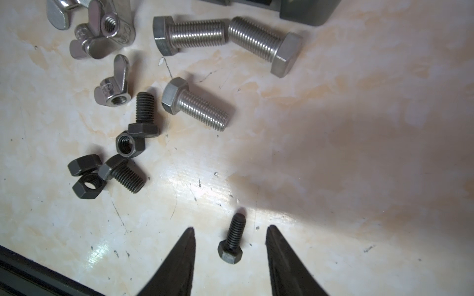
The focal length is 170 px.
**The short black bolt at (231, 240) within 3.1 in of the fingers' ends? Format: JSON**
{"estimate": true}

